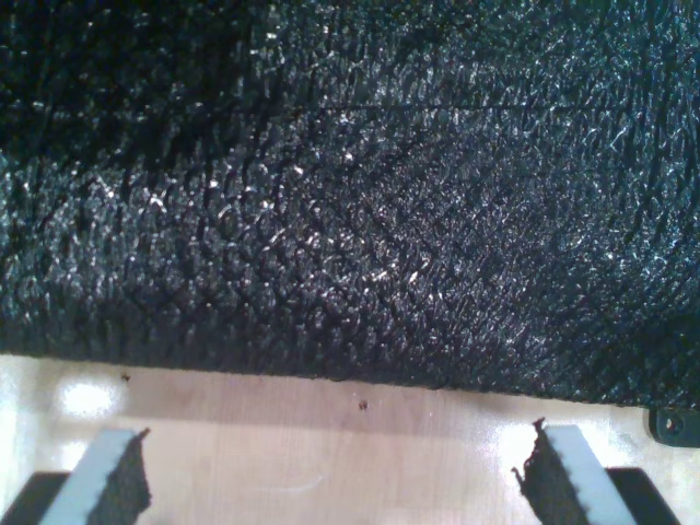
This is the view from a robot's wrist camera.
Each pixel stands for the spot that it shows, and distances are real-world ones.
how far away is the point at (4,383) from the point at (504,426)
No need to be exact.

241 millimeters

Please verify whether the lens is less than 100 millimeters from the point at (679,255). Return a boolean.

false

What's the range from the camera to the point at (651,463)? No need to be exact.

375 millimeters

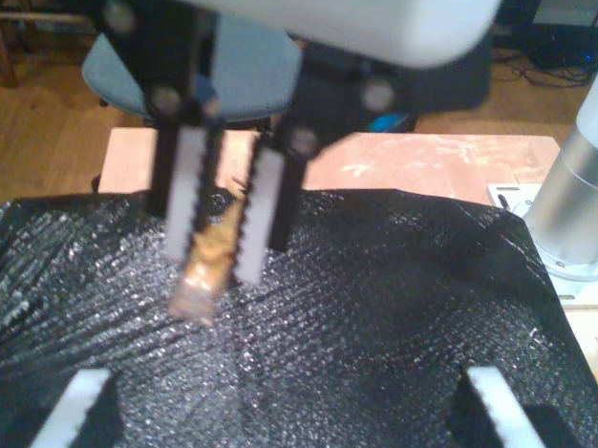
how far away is the point at (437,355) from the point at (392,171)
No need to be exact.

309 millimeters

Please verify whether the lens is less than 1000 millimeters from the point at (374,375). Return a boolean.

true

What's the range from the camera to the point at (77,327)? No need to be exact.

438 millimeters

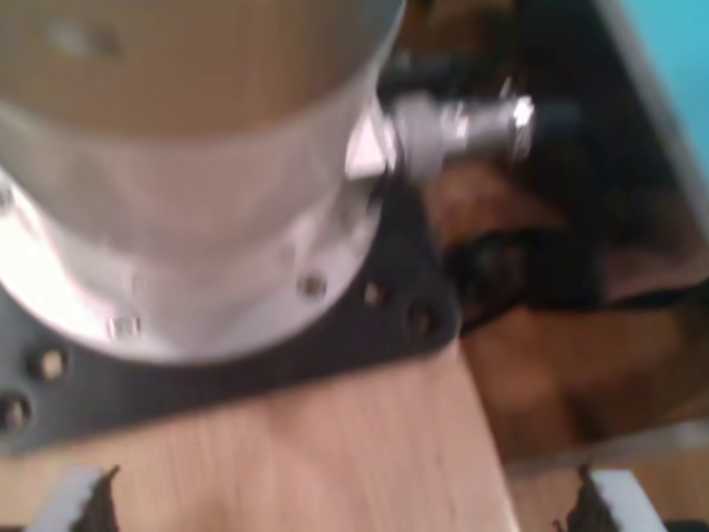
how far away is the point at (189,210) from the point at (118,505)
No need to be exact.

99 millimeters

Please verify whether the lens is less than 340 millimeters from the point at (34,411). Return a boolean.

true

What's the range from the camera to the point at (195,120)? No need to be exact.

131 millimeters

